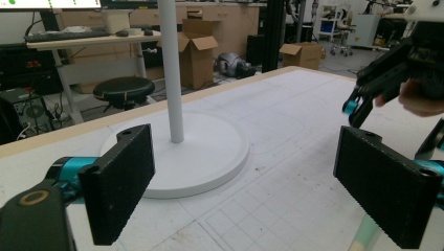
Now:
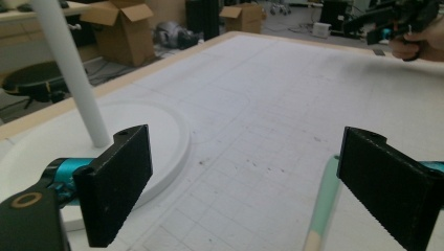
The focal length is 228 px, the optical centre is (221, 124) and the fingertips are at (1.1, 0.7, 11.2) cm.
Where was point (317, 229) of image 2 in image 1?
[361, 241]
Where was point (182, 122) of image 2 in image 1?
[243, 135]
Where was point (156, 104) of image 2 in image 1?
[221, 117]
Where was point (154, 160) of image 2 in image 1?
[217, 159]
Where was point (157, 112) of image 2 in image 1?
[222, 123]
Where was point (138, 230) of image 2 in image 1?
[202, 209]
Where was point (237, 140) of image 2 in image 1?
[290, 157]
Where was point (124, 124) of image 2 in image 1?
[194, 129]
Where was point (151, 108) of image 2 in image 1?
[217, 119]
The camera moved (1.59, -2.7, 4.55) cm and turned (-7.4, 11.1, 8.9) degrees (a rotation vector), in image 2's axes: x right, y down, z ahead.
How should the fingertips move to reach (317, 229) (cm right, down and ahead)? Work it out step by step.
Same point in image 1: (361, 241)
Lens distortion: small
Corrected for the turn = (361, 241) rotated by (7.4, -11.1, -8.9) degrees = (313, 181)
Shift in y = 181 - 229 = -48 px
Pixels from centre = 181 - 124 = 57 px
Depth = (focal length * move down - pixels from centre * move ahead) / shift = (228 * (-2.7) - 57 * 4.55) / (-48) = (-615.6 - 259.35) / (-48) = -874.95 / (-48) = 18.2 cm
Right of the camera = (x - centre x) * depth / focal length = (317 - 221) * 18.2 / 228 = 7.7 cm
Down from the camera = (y - centre y) * depth / focal length = (229 - 124) * 18.2 / 228 = 8.4 cm
Offset = (right, down, depth) - fingertips = (7.7, 8.4, 18.2) - (1.1, 0.7, 11.2) = (6.6, 7.7, 7.0) cm
Between the fingers? no
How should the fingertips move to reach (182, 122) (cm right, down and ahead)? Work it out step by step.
Same point in image 1: (243, 135)
Lens distortion: small
Corrected for the turn = (243, 135) rotated by (7.4, -11.1, -8.9) degrees = (198, 105)
Shift in y = 105 - 122 = -17 px
Pixels from centre = 105 - 124 = -19 px
Depth = (focal length * move down - pixels from centre * move ahead) / shift = (228 * (-2.7) - (-19) * 4.55) / (-17) = (-615.6 - (-86.45)) / (-17) = -529.15 / (-17) = 31.1 cm
Right of the camera = (x - centre x) * depth / focal length = (182 - 221) * 31.1 / 228 = -5.3 cm
Down from the camera = (y - centre y) * depth / focal length = (122 - 124) * 31.1 / 228 = -0.3 cm
Offset = (right, down, depth) - fingertips = (-5.3, -0.3, 31.1) - (1.1, 0.7, 11.2) = (-6.4, -1.0, 19.9) cm
Between the fingers? no
